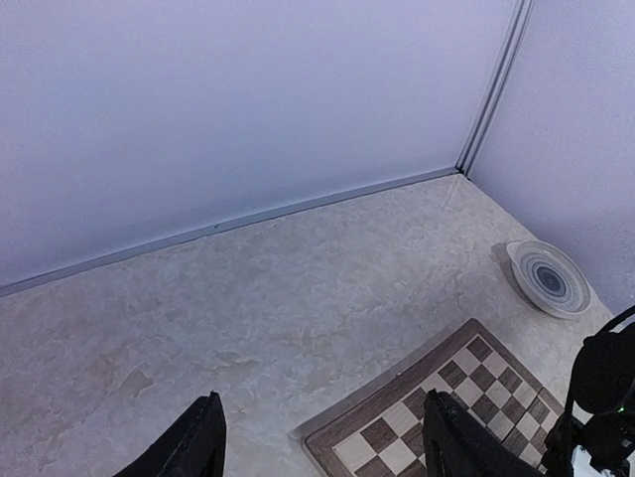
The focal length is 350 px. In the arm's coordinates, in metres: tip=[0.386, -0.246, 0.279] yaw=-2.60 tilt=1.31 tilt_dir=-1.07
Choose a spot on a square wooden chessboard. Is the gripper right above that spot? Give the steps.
Square wooden chessboard: pixel (375, 439)
Going straight down, the gripper lands: below the image
Error right in the image ≈ 0.095 m
Error up in the image ≈ 0.063 m
Image right, in the arm's axes = (cos(yaw), sin(yaw)) = (cos(-2.60), sin(-2.60)) = (-0.857, -0.516)
Image up, in the arm's axes = (-sin(yaw), cos(yaw)) = (0.516, -0.857)
Move = error right × image right + error up × image up = 0.095 × (-0.857, -0.516) + 0.063 × (0.516, -0.857) = (-0.049, -0.103) m
Target = tip + move = (0.386, -0.246) + (-0.049, -0.103) = (0.337, -0.349) m
Length of the move = √((-0.049)² + (-0.103)²) = 0.114 m
Lined up (within 0.02 m)? 0.114 ≥ 0.02, so no
